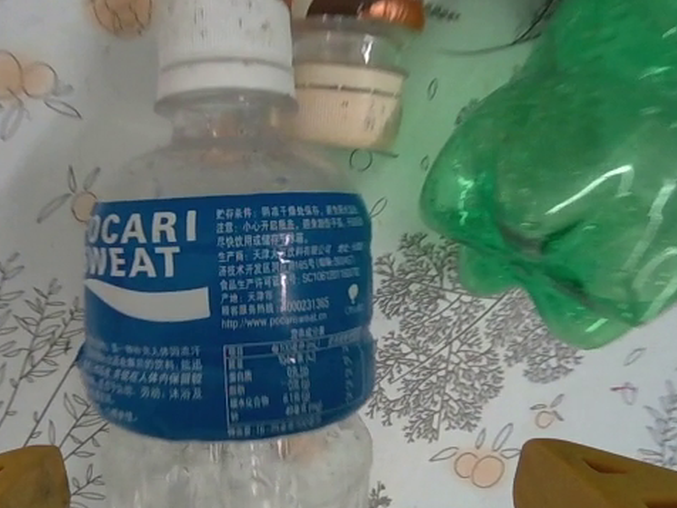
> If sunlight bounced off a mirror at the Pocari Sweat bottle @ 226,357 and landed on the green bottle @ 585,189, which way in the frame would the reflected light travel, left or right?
Right
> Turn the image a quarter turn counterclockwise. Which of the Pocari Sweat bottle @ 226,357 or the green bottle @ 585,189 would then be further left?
The green bottle
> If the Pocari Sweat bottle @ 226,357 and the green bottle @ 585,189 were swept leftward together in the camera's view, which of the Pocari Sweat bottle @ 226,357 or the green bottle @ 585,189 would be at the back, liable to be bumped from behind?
The green bottle
